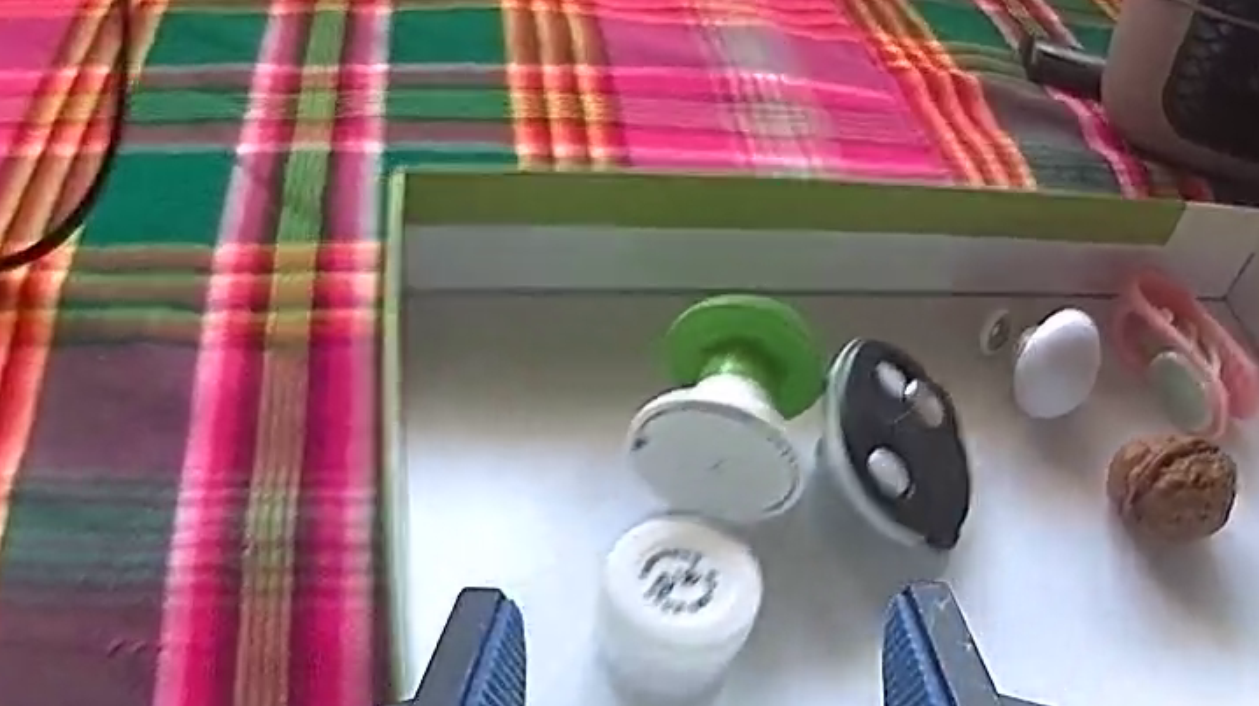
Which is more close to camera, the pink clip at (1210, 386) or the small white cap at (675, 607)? the small white cap
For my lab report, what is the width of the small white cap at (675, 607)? 0.026 m
